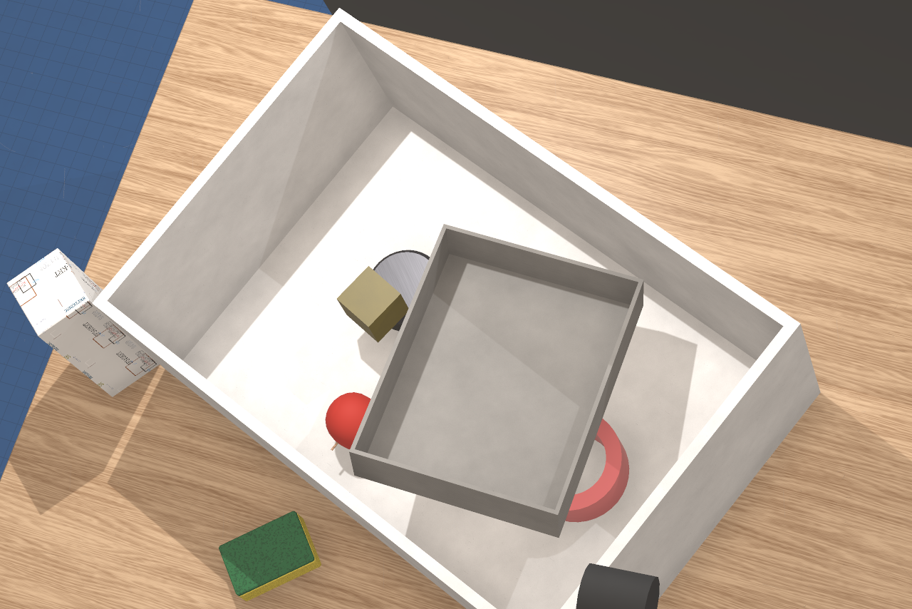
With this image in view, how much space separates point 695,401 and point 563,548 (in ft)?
0.676

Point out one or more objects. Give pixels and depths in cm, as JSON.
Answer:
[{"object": "box", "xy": [78, 323], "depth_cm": 245.5}, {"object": "bin", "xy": [499, 379], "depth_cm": 243.8}]

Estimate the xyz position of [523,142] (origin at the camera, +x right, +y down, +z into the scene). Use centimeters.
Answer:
(6.7, -16.2, 237.0)

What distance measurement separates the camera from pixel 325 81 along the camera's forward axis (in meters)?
2.512

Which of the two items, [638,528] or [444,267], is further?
[444,267]

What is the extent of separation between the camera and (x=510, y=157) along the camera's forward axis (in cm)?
245.6

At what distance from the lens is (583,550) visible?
2.441 m

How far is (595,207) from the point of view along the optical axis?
2.376m

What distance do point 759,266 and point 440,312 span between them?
13.45 inches

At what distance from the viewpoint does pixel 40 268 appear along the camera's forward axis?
2455mm

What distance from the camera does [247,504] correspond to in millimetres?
2546

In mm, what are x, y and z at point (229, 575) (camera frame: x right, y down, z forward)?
(-238, 284, 2490)

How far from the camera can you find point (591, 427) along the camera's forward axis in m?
2.354

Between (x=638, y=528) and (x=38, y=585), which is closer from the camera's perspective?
(x=638, y=528)

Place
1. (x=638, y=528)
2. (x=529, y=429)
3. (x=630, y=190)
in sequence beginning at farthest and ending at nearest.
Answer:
(x=630, y=190) > (x=529, y=429) > (x=638, y=528)

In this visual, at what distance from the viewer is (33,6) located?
3783mm

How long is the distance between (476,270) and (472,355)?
101 mm

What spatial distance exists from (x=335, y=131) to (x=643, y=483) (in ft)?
1.692
